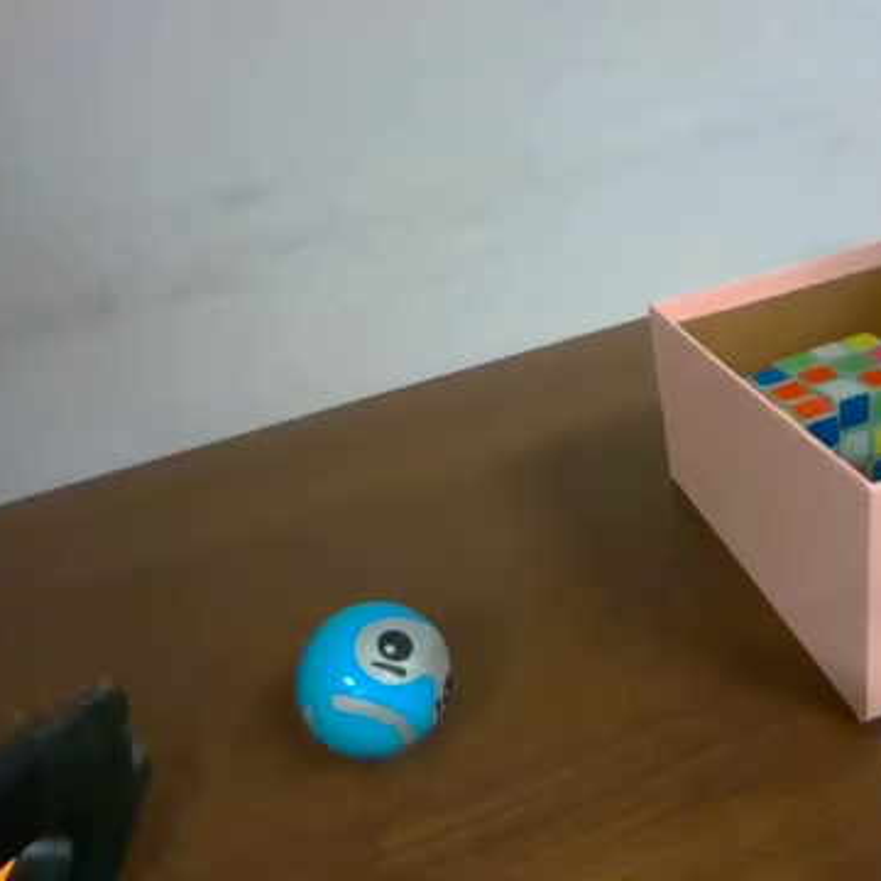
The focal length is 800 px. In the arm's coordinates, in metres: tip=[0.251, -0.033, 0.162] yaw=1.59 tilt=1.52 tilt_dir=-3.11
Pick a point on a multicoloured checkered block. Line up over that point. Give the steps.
Multicoloured checkered block: at (857, 390)
Spot straight below the gripper: below the image
Gap right in the image ≈ 0.134 m
Gap up in the image ≈ 0.267 m
Image right, in the arm's axes = (cos(yaw), sin(yaw)) = (cos(1.59), sin(1.59)) = (-0.019, 1.000)
Image up, in the arm's axes = (-sin(yaw), cos(yaw)) = (-1.000, -0.019)
Move = gap right · image right + gap up · image up = 0.134 · (-0.019, 1.000) + 0.267 · (-1.000, -0.019) = (-0.270, 0.129) m
New position = tip + move = (0.251, -0.033) + (-0.270, 0.129) = (-0.019, 0.096) m
Distance to move = √((-0.270)² + 0.129²) = 0.299 m
Lined up already (within 0.02 m)? 0.299 ≥ 0.02, so no
